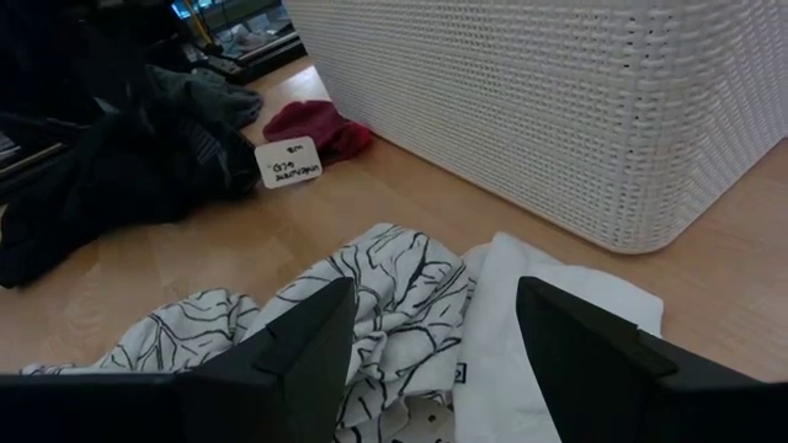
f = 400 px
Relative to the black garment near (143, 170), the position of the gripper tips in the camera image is lower.
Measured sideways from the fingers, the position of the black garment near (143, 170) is 24.5cm to the left.
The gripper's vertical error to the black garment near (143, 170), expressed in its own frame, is 2.7cm down.
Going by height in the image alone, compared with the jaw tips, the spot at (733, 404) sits lower.
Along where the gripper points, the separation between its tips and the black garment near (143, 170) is 26.2cm.
